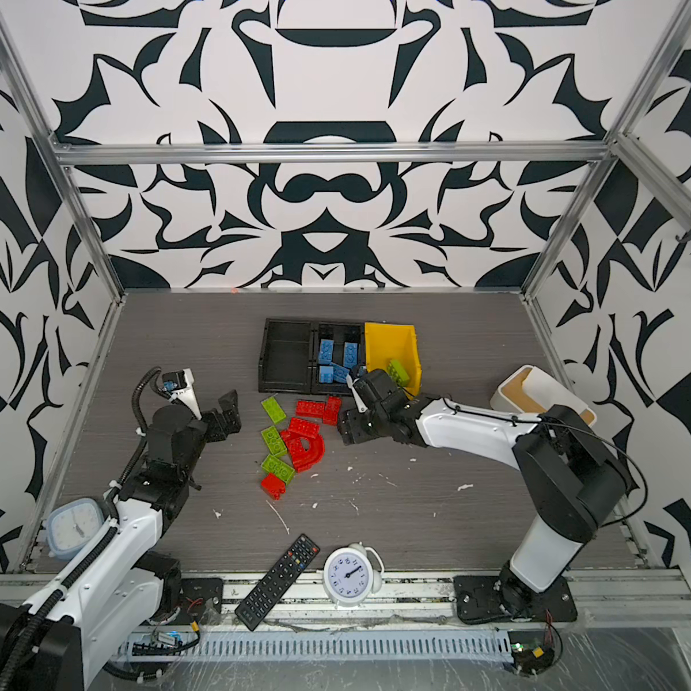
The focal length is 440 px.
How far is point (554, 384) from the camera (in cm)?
95.5
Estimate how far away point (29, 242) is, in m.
0.901
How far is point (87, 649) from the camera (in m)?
0.475
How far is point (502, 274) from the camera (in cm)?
125.2
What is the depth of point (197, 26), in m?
0.781
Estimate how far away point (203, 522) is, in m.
0.845
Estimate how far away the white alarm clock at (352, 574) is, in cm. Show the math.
Real span ≈ 11.2 cm
Edge pixels: (322, 577), (383, 572)
Span in pixels = √((383 - 322)² + (577 - 572)²) = 61 px
Depth = focal length × real span / span in pixels = 440 × 11.2 / 61 = 80.8 cm
